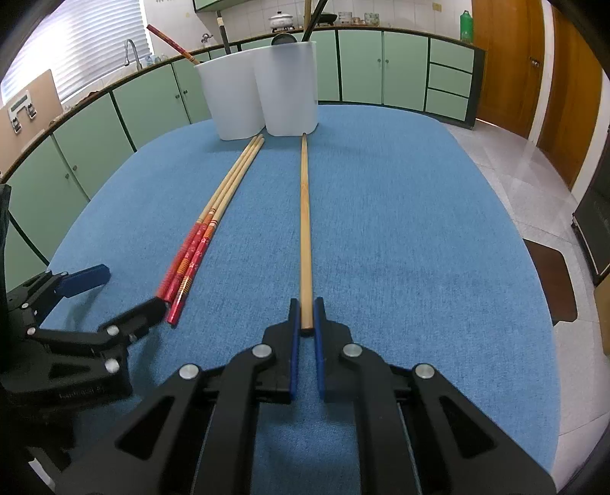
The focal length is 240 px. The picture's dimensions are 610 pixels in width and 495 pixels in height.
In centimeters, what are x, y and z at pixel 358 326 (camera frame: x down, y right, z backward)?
(4.0, 2.8, -11.6)

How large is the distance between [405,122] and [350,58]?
1.750 m

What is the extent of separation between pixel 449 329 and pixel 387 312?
0.038 metres

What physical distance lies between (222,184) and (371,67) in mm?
1924

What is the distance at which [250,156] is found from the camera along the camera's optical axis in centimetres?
23.2

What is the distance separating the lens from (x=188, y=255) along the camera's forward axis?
0.496 feet

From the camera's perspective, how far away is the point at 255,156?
242 millimetres

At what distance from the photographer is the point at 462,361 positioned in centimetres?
9.3

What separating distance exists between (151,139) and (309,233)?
156.4 cm

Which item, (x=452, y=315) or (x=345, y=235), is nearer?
(x=452, y=315)

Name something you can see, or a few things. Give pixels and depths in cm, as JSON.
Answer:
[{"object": "white utensil holder", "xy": [263, 91], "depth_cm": 22.5}, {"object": "blue tablecloth", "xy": [419, 236], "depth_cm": 14.9}]

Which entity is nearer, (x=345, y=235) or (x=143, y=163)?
(x=345, y=235)

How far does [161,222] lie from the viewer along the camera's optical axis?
190 millimetres

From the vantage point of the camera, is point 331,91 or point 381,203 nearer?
point 381,203

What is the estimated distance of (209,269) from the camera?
0.149 meters

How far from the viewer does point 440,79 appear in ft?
4.037

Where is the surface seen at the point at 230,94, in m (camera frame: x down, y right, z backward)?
(-0.188, -0.093, -0.228)

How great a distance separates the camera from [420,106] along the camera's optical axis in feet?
4.914
